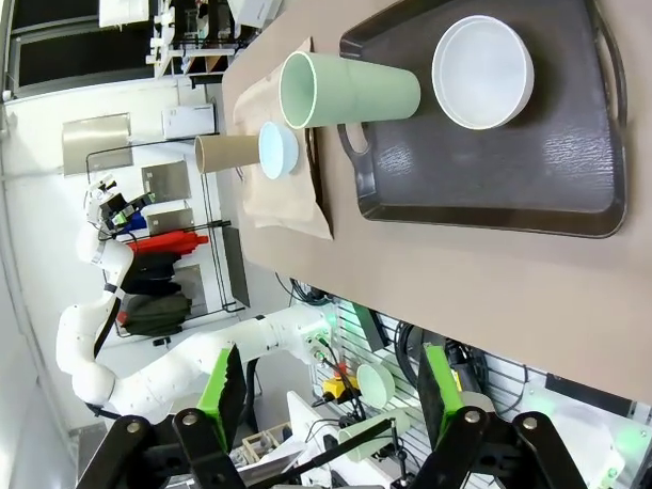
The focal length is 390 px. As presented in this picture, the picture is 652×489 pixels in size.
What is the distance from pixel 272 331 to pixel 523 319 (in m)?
0.751

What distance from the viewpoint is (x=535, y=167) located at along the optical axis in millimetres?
348

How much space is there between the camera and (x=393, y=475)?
89.4cm

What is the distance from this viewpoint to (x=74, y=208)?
3.575 metres

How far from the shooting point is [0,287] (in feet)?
9.675

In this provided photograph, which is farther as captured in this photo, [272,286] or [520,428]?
[272,286]

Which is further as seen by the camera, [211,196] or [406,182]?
[211,196]

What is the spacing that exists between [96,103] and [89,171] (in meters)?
0.752

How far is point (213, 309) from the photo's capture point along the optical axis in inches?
180.17

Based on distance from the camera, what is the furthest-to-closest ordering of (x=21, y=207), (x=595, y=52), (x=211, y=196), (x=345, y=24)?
(x=211, y=196) > (x=21, y=207) > (x=345, y=24) > (x=595, y=52)

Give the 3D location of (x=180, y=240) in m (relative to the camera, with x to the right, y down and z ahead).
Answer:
(-1.580, -0.047, 4.023)

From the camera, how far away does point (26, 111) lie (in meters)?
3.073

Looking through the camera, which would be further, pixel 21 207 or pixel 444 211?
pixel 21 207

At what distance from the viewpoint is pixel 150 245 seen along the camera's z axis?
3801 millimetres

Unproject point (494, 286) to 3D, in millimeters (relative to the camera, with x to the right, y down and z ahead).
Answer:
(199, 49, 427)

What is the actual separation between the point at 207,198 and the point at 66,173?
1678 millimetres

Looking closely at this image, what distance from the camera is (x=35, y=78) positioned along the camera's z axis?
3.010 meters

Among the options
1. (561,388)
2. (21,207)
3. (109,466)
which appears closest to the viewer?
(109,466)

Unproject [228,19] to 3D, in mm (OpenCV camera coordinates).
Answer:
(-755, -1761, 2617)

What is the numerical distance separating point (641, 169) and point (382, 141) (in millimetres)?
360

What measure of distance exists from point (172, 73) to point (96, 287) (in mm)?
2483

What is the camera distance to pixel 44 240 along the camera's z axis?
344.1cm

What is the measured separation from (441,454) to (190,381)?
0.963 meters
